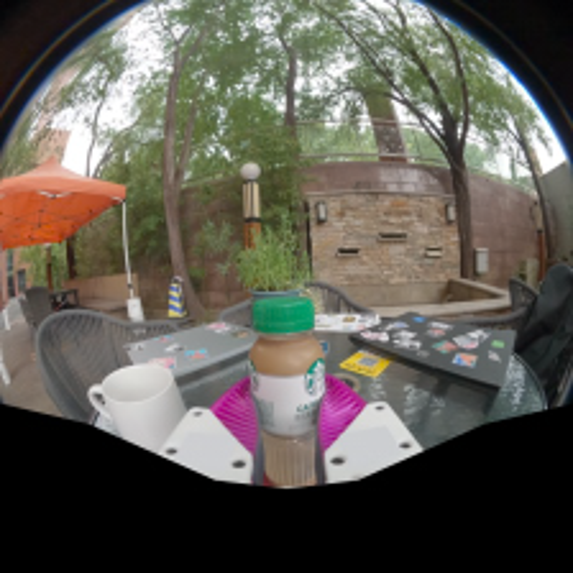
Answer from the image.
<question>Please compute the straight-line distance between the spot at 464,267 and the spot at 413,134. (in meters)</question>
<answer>~2.50 m</answer>
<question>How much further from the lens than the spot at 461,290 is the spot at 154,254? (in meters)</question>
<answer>~0.74 m</answer>
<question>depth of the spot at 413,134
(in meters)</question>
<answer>~2.75 m</answer>
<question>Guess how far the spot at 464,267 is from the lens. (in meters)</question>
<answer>~2.93 m</answer>
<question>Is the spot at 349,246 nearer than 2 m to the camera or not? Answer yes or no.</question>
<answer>no</answer>
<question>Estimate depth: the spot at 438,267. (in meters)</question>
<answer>~3.08 m</answer>
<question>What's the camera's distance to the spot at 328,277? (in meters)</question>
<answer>~3.49 m</answer>
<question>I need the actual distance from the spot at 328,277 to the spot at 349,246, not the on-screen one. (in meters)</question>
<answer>~0.58 m</answer>
